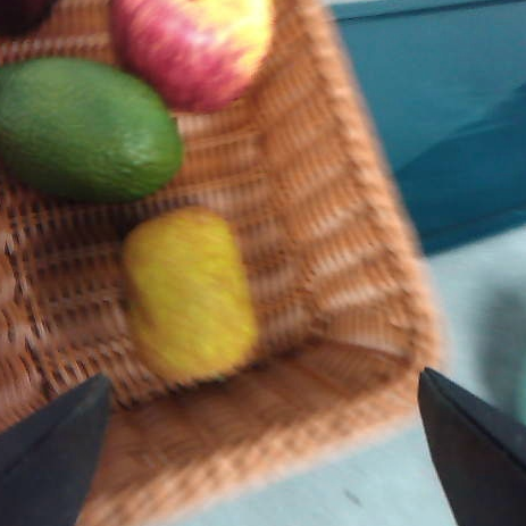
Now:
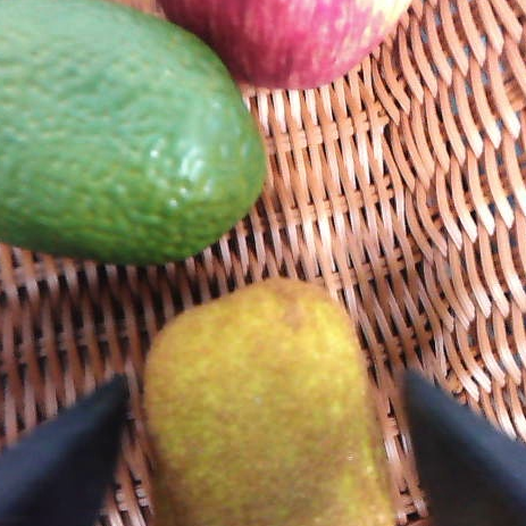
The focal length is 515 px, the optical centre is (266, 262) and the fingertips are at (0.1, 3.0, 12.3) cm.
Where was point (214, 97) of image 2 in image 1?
[155, 110]
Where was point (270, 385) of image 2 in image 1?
[188, 249]
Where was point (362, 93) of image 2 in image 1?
[239, 118]
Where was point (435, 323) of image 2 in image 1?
[285, 249]
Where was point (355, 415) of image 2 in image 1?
[229, 265]
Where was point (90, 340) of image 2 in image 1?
[81, 256]
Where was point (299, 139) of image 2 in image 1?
[202, 143]
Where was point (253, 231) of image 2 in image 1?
[177, 194]
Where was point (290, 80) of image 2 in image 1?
[194, 106]
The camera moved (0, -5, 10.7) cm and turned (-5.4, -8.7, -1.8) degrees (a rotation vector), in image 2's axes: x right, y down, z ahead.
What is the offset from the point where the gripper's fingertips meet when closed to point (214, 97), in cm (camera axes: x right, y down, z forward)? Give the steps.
Match in image 1: (155, 110)
Lens distortion: small
Without the rotation = (155, 110) rotated by (5.4, 8.7, 1.8) degrees = (238, 57)
Disparity in y = 57 - 97 = -40 px
Pixels from centre = 57 - 262 = -205 px
Depth = (focal length × move down - pixels from centre × move ahead) / disparity = (515 × (-5) - (-205) × 10.7) / (-40) = (-2575 - (-2193.5)) / (-40) = -381.5 / (-40) = 9.5 cm
Right of the camera = (x - centre x) × depth / focal length = (214 - 266) × 9.5 / 515 = -1.0 cm
Down from the camera = (y - centre y) × depth / focal length = (97 - 262) × 9.5 / 515 = -3.0 cm
Offset = (right, down, depth) - fingertips = (-1.0, -3.0, 9.5) - (0.1, 3.0, 12.3) = (-1.1, -6.0, -2.8) cm
Between the fingers? no
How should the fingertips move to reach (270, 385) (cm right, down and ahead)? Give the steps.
Match in image 1: (188, 249)
Lens distortion: small
Without the rotation = (188, 249) rotated by (5.4, 8.7, 1.8) degrees = (268, 199)
Disparity in y = 199 - 385 = -186 px
Pixels from centre = 199 - 262 = -63 px
Depth = (focal length × move down - pixels from centre × move ahead) / disparity = (515 × (-5) - (-63) × 10.7) / (-186) = (-2575 - (-674.1)) / (-186) = -1900.9 / (-186) = 10.2 cm
Right of the camera = (x - centre x) × depth / focal length = (270 - 266) × 10.2 / 515 = 0.1 cm
Down from the camera = (y - centre y) × depth / focal length = (385 - 262) × 10.2 / 515 = 2.4 cm
Offset = (right, down, depth) - fingertips = (0.1, 2.4, 10.2) - (0.1, 3.0, 12.3) = (0.0, -0.6, -2.1) cm
Between the fingers? maybe
